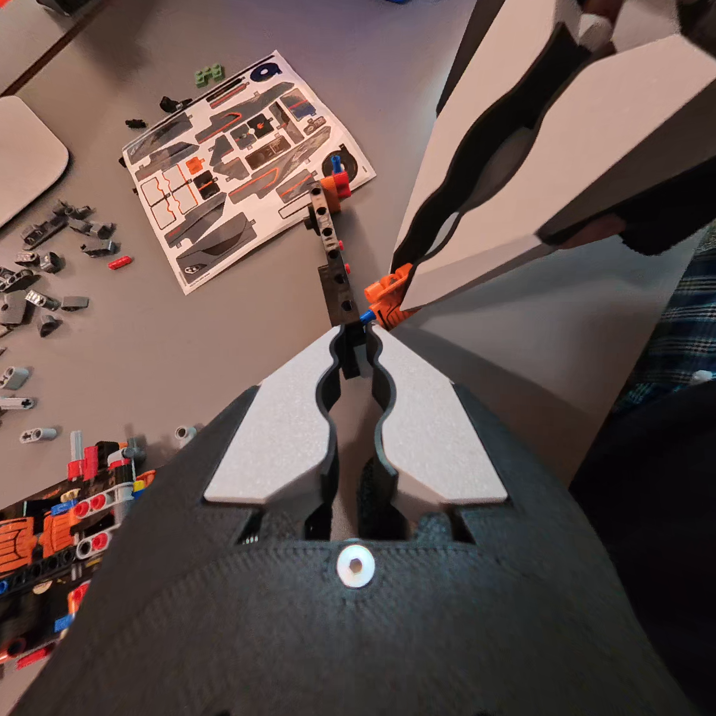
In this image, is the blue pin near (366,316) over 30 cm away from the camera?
no
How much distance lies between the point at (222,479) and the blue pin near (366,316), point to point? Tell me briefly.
About 9.3 cm apart.
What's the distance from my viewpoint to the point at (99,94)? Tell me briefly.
28.3 cm from the camera.
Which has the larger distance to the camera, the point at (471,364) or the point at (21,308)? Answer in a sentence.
The point at (21,308) is the farther one.
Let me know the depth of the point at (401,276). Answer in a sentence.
It's 13.3 cm away.
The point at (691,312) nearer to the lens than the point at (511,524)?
no
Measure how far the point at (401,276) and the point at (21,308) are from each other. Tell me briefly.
Around 26.9 cm, point to point.
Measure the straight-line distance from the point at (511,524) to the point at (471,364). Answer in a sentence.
That's roughly 10.5 cm.
